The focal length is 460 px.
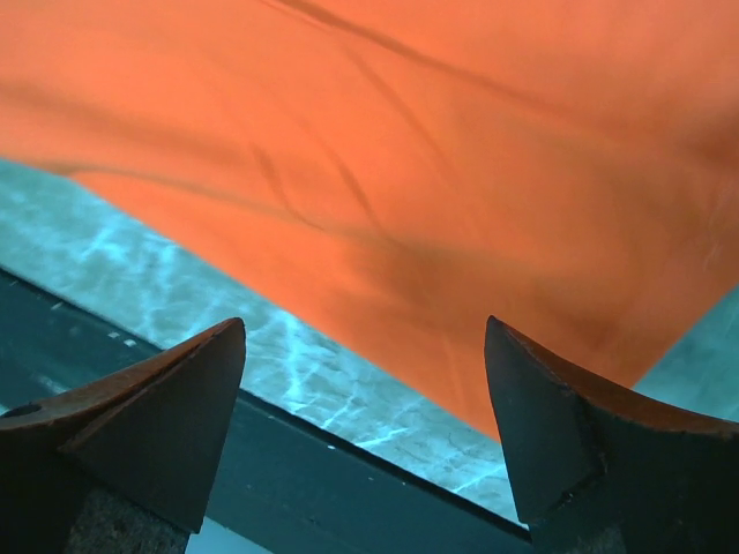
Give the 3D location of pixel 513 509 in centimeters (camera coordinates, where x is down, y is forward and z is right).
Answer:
(11.6, 22.2, 6.6)

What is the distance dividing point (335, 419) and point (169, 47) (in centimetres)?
18.5

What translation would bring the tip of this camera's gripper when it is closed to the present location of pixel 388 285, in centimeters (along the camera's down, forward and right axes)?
(-1.4, 4.3, 0.9)

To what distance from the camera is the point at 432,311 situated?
0.190 m

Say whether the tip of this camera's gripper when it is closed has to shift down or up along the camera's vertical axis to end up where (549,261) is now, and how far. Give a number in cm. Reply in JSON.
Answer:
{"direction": "up", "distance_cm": 2.3}

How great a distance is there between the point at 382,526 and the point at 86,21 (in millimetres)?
284

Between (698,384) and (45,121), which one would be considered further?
(45,121)

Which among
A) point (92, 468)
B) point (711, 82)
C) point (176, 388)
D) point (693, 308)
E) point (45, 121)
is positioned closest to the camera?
point (92, 468)

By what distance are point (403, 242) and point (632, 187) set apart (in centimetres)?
8.2

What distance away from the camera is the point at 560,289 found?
0.556ft

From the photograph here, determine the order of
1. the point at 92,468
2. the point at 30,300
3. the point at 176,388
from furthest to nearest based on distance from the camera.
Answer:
the point at 30,300, the point at 176,388, the point at 92,468

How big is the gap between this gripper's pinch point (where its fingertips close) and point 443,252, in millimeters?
50

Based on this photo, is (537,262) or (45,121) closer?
(537,262)

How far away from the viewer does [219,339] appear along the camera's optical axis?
125 mm

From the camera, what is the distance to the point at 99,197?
223 millimetres

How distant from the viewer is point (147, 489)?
8.8 centimetres

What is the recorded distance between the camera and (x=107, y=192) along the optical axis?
0.220 m

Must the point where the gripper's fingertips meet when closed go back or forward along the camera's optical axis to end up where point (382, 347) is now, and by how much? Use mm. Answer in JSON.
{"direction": "forward", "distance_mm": 57}

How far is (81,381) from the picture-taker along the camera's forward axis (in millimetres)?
285

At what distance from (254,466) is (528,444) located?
21.0 cm

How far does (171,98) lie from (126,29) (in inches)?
1.21

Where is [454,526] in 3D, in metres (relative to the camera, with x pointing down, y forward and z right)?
(0.133, 0.237, 0.040)

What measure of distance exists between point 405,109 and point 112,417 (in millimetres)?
130

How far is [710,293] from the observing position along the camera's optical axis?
15.4 centimetres

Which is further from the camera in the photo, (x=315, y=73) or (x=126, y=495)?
(x=315, y=73)

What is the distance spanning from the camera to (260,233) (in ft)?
0.662

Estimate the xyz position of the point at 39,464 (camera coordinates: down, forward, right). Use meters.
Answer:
(0.025, 0.060, -0.045)
